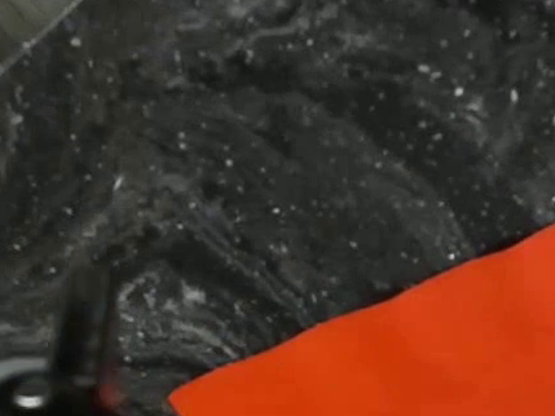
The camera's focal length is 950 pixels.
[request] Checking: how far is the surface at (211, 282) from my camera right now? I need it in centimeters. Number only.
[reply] 24.6
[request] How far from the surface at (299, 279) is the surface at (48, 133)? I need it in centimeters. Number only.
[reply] 7.3
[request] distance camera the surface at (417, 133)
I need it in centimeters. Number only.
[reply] 22.9
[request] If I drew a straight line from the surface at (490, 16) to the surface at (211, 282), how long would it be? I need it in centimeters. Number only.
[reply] 9.4
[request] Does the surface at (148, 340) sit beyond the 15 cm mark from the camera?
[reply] yep
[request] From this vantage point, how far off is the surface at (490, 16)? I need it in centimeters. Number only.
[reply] 21.9
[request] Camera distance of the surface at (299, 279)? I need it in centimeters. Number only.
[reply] 24.4
